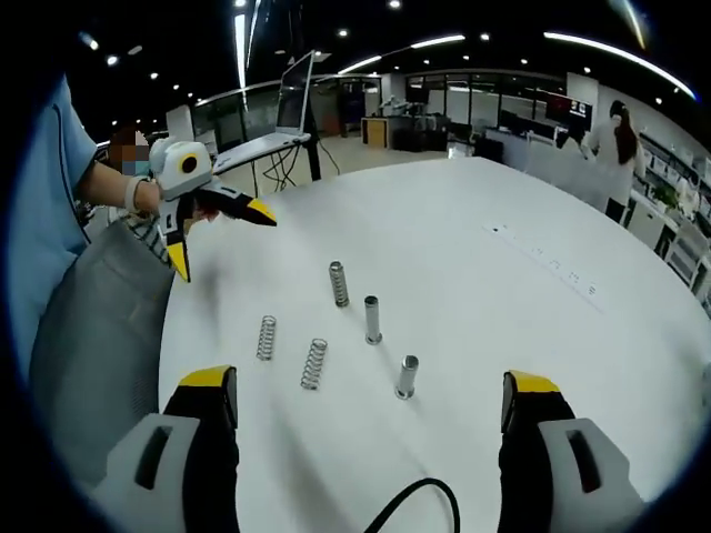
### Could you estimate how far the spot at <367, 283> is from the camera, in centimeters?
29.9

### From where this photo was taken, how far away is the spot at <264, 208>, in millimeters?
276

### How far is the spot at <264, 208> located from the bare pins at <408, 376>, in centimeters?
25.4

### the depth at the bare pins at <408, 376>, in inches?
6.2

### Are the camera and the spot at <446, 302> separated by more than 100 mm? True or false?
True.

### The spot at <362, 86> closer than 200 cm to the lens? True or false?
False.

